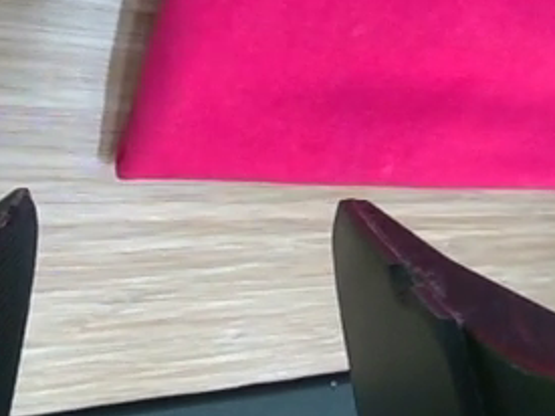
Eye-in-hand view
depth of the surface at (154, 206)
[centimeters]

23.4 centimeters from the camera.

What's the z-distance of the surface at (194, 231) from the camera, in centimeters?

The depth is 24.6 centimeters.

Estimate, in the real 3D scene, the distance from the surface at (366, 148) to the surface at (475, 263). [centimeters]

Straight line: 10.4 centimeters.

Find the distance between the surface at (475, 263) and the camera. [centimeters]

Roughly 33.0 centimeters.

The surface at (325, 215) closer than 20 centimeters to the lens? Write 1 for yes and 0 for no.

0

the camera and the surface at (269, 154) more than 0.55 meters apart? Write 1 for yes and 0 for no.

0

